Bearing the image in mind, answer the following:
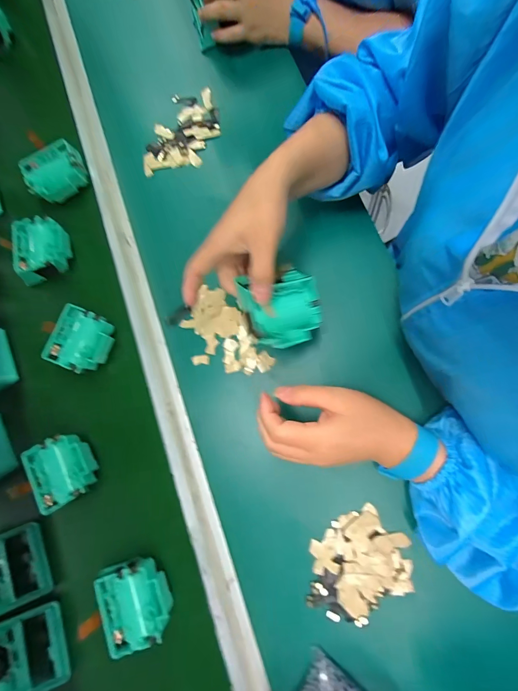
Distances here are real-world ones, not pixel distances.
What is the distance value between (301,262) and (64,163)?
1.162 ft

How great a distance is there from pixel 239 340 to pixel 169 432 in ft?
0.46

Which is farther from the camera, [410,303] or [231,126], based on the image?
[231,126]

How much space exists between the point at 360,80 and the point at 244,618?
564mm

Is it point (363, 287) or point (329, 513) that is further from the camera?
point (363, 287)

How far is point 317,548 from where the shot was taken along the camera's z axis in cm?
35.7

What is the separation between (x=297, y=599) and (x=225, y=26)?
0.71 meters

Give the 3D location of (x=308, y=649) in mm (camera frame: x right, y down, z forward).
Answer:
(51, 309, 340)

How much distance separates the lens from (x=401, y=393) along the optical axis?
0.53 meters

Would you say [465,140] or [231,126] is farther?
[231,126]

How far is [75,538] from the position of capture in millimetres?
415

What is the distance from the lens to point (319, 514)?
1.223 ft

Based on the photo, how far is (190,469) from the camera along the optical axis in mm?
397

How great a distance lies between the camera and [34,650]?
39.0cm

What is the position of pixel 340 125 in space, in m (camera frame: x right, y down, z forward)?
(0.083, -0.222, 0.337)

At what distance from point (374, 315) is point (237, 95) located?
15.11 inches

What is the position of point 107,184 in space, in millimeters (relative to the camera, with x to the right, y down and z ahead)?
(-218, -231, 480)

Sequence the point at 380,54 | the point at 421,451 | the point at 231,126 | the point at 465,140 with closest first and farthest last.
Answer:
the point at 465,140 < the point at 421,451 < the point at 380,54 < the point at 231,126

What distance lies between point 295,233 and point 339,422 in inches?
11.30

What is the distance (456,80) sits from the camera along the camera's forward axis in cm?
24.6

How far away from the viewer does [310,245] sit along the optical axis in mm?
487

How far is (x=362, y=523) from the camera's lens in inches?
13.98

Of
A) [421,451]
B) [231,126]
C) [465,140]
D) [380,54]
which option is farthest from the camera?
[231,126]
